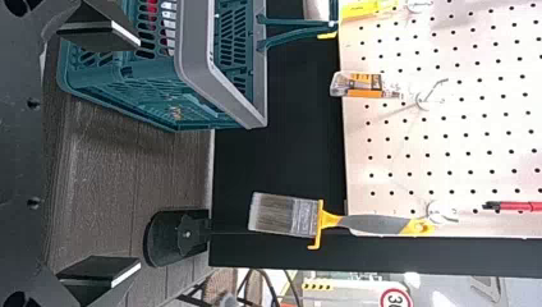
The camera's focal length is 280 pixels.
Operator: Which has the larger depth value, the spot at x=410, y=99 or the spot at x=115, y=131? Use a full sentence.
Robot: For the spot at x=410, y=99 versus the spot at x=115, y=131, the deeper object is the spot at x=410, y=99.
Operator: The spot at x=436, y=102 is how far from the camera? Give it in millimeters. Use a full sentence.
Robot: The spot at x=436, y=102 lies at roughly 447 millimetres from the camera.
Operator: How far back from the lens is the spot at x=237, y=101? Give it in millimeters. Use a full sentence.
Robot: The spot at x=237, y=101 has a depth from the camera of 300 millimetres.
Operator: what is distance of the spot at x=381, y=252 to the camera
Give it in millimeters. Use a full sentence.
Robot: The distance from the camera to the spot at x=381, y=252 is 469 millimetres.
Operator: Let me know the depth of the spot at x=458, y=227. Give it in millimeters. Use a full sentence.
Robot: The camera's distance to the spot at x=458, y=227 comes out to 420 millimetres.
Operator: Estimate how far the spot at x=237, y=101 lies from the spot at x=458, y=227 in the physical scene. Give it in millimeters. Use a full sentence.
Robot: Taking depth into account, the spot at x=458, y=227 and the spot at x=237, y=101 are 381 millimetres apart.
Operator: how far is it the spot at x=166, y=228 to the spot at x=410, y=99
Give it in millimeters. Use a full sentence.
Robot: The real-world distance between the spot at x=166, y=228 and the spot at x=410, y=99 is approximately 444 millimetres.
